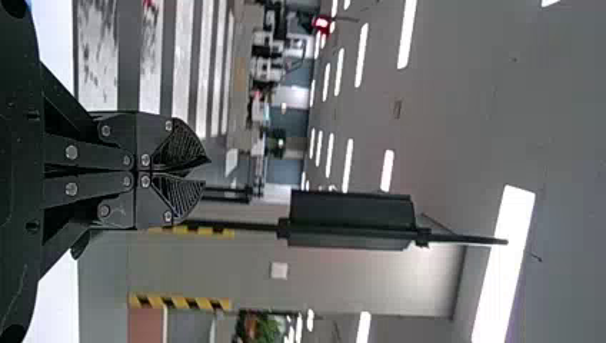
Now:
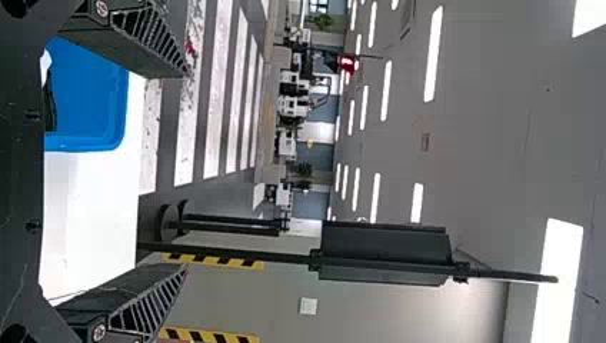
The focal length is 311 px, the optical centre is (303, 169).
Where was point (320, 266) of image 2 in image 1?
[289, 233]
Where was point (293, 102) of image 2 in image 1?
[267, 65]
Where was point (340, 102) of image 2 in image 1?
[315, 66]
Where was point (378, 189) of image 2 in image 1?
[350, 155]
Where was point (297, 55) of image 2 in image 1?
[271, 14]
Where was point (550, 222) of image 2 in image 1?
[507, 189]
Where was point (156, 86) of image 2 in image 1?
[111, 43]
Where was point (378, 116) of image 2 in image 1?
[352, 82]
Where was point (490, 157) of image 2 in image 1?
[458, 127]
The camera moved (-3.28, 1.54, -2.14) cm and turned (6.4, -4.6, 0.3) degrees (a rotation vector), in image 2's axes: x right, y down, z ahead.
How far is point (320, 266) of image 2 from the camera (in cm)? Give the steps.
In image 1: (289, 233)
Lens distortion: small
Without the rotation = (289, 233) rotated by (-6.4, 4.6, -0.3) degrees = (314, 270)
Disparity in x = 314 - 320 = -6 px, too small to triangulate
Depth by eye ≈ 155.4 cm
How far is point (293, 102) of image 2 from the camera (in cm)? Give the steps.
In image 1: (267, 65)
Lens distortion: small
Without the rotation = (267, 65) rotated by (-6.4, 4.6, -0.3) degrees = (292, 103)
Disparity in x = 292 - 293 = -1 px, too small to triangulate
Depth by eye ≈ 810.7 cm
